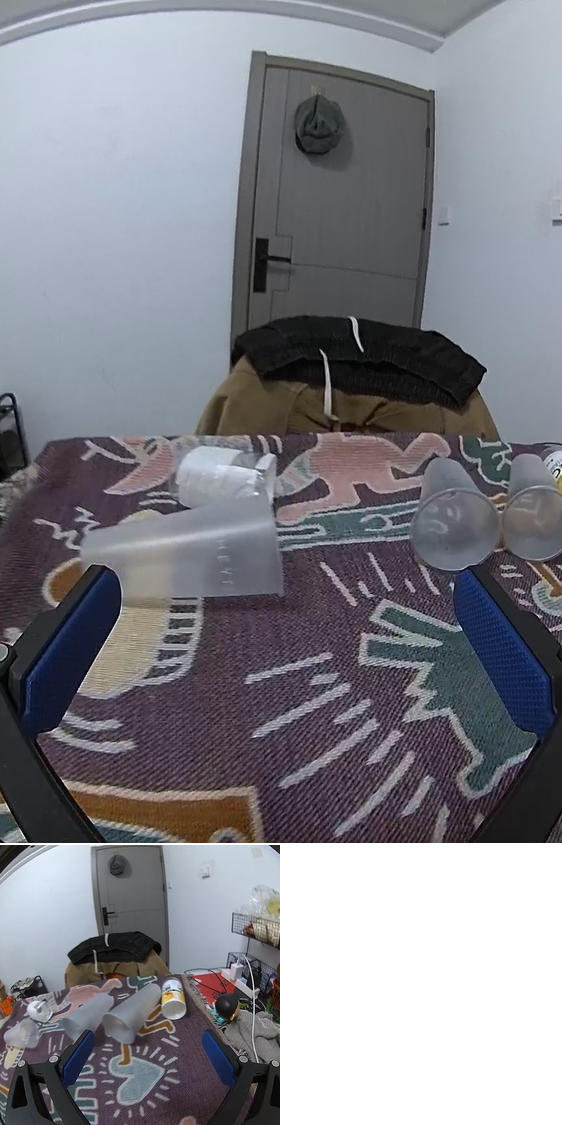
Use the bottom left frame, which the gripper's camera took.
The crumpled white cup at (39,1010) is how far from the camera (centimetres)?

~33.7 centimetres

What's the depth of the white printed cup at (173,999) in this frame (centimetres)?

~30.7 centimetres

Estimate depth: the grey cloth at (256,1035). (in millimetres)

~188 millimetres

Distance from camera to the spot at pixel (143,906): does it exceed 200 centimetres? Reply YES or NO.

NO

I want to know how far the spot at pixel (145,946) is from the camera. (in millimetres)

~571 millimetres

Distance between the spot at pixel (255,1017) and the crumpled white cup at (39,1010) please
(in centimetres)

~63.4 centimetres

